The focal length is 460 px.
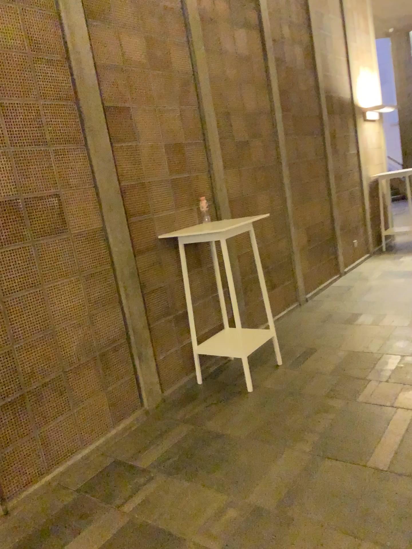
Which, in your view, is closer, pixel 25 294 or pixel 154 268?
pixel 25 294

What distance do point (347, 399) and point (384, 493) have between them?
87cm

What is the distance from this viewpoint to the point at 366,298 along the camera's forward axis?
4.97 m

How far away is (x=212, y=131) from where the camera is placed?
152 inches

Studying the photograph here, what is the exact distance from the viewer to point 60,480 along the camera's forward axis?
2.54m

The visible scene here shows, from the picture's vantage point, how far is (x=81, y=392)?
8.97ft

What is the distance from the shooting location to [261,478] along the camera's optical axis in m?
2.29

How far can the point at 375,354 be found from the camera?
3479 millimetres

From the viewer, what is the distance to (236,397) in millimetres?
3209

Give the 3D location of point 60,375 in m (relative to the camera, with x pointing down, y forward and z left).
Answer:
(0.61, 2.62, 0.83)

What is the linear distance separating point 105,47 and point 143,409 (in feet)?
7.94

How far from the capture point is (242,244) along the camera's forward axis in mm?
4066

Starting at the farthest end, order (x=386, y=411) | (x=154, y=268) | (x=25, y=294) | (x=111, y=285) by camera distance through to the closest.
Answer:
(x=154, y=268), (x=111, y=285), (x=386, y=411), (x=25, y=294)

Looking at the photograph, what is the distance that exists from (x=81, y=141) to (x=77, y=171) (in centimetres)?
19

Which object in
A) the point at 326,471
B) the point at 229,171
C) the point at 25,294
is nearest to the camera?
the point at 326,471

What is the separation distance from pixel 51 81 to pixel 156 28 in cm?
118

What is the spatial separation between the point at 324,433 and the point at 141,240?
170 cm

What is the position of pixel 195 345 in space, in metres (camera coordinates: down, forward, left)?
(0.59, 3.52, 0.07)

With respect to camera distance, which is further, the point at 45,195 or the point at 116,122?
the point at 116,122

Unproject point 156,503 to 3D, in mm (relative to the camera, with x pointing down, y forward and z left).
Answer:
(1149, 2230, 236)

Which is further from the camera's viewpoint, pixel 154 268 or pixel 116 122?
pixel 154 268

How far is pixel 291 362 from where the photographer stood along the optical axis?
11.8 feet

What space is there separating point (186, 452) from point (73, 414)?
70 cm
